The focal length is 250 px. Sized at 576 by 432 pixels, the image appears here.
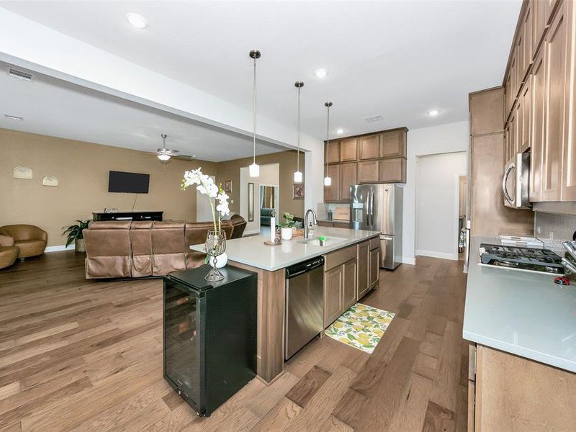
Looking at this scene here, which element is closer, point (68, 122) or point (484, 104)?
point (484, 104)

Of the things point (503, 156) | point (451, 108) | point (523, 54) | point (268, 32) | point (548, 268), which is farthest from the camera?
point (451, 108)

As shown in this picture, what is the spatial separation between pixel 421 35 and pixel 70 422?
398 centimetres

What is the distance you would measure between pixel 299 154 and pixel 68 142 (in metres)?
5.95

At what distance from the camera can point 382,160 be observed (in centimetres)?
543

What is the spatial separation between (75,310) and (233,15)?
3.58m

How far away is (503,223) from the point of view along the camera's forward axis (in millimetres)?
3014

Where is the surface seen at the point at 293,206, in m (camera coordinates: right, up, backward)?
(0.12, 0.27, -7.09)

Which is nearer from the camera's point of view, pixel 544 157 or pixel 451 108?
pixel 544 157

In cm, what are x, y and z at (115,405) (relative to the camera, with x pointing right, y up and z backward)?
(-114, -125, -158)

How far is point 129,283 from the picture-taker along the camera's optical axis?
387 centimetres

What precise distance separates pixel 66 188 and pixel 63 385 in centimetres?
629

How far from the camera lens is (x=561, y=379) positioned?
77cm

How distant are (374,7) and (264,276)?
228 centimetres

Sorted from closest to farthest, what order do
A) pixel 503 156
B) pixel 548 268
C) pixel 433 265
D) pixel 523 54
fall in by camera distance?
pixel 548 268 → pixel 523 54 → pixel 503 156 → pixel 433 265

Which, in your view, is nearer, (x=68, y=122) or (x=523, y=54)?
(x=523, y=54)

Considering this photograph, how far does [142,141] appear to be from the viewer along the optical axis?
6231 millimetres

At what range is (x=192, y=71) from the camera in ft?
9.58

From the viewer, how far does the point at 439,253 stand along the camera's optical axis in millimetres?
6020

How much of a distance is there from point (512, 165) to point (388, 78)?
2.08m

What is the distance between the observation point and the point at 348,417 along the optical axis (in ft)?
5.12

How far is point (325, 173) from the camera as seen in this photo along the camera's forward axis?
629 cm

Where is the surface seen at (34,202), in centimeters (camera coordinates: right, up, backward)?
(-607, 32, -567)
